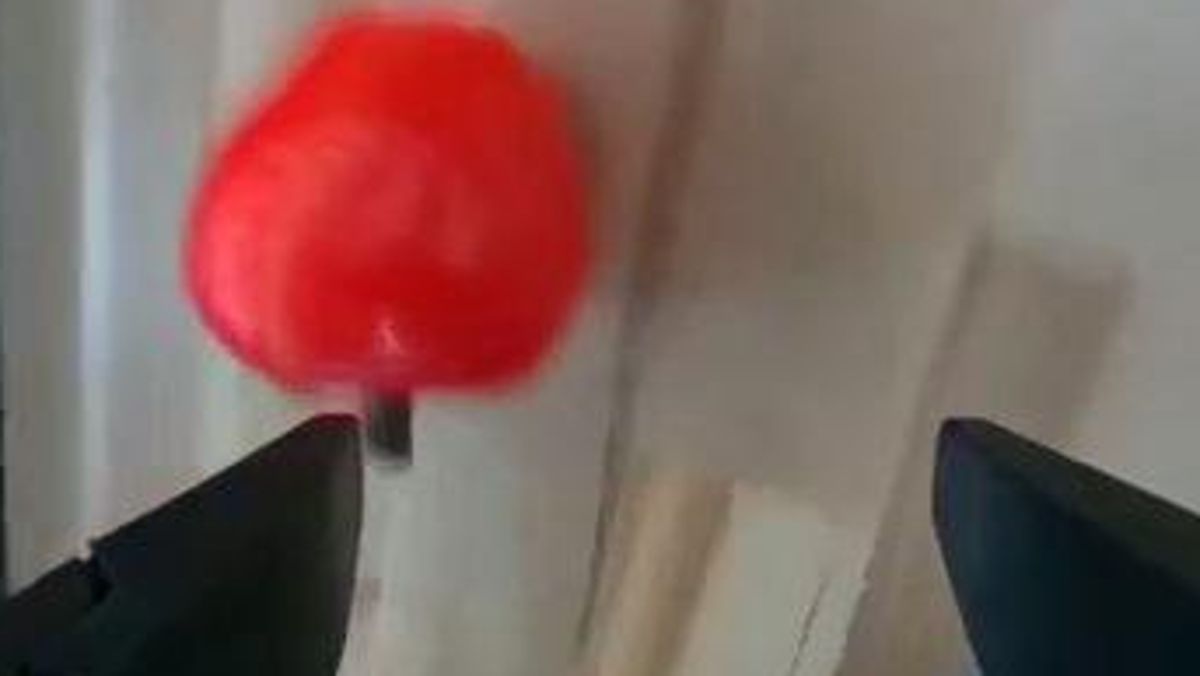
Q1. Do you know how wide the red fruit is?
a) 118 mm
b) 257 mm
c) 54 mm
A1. c) 54 mm

